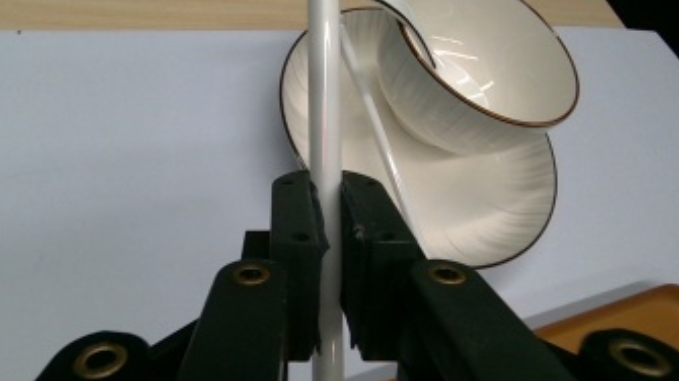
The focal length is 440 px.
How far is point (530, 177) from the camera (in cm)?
27.3
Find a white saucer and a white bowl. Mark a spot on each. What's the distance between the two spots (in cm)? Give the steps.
White saucer: pixel (483, 195), depth ≈ 27.4 cm
White bowl: pixel (489, 35), depth ≈ 27.1 cm
Difference across the image ≈ 9.9 cm
Depth difference = 27.4 − 27.1 = 0.3 cm
Distance = √(difference across the image² + depth difference²) = √(9.9² + 0.3²) = 9.9 cm
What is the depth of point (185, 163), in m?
0.228
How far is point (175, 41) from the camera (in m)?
0.266
